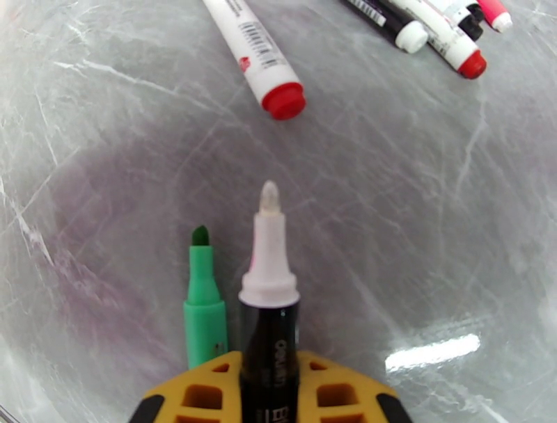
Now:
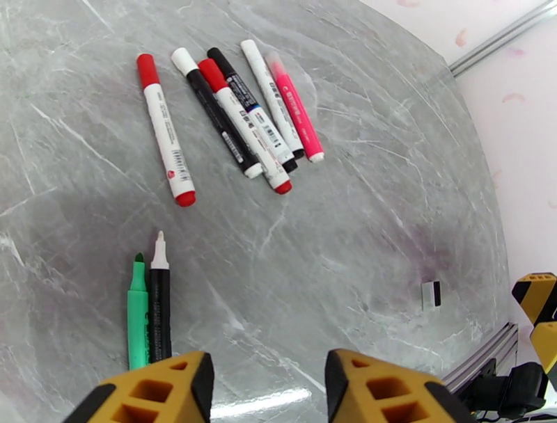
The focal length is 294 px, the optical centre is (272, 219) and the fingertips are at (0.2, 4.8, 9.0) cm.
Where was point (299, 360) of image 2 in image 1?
[494, 395]
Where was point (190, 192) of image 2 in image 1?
[288, 86]
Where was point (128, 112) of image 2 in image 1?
[172, 10]
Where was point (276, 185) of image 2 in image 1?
[459, 61]
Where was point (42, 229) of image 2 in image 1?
[68, 210]
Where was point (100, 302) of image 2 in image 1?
[149, 317]
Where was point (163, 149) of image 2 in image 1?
[224, 29]
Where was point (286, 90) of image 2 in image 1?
out of view
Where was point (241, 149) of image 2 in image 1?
[376, 4]
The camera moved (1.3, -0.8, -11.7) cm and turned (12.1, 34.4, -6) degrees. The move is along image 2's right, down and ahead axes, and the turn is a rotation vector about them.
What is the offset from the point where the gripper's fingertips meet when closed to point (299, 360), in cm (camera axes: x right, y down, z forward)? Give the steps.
In image 1: (494, 395)
Lens distortion: too large to triangulate
Estimated depth ≈ 21.9 cm
Right of the camera ≈ 2.2 cm
Down from the camera ≈ 11.6 cm
Offset = (right, down, depth) − fingertips = (2.2, 11.6, 21.9) − (0.2, 4.8, 9.0) = (2.0, 6.8, 12.9) cm
Would closing now pinch that exact spot? no
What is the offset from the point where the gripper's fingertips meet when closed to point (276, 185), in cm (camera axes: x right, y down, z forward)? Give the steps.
In image 1: (459, 61)
Lens distortion: too large to triangulate
Estimated depth ≈ 23.7 cm
Right of the camera = (x − centre x) × depth ÷ focal length = (276 − 272) × 23.7 ÷ 294 = 0.3 cm
Down from the camera = (y − centre y) × depth ÷ focal length = (185 − 219) × 23.7 ÷ 294 = -2.7 cm
Offset = (right, down, depth) − fingertips = (0.3, -2.7, 23.7) − (0.2, 4.8, 9.0) = (0.1, -7.5, 14.7) cm
Would closing now pinch that exact spot? no
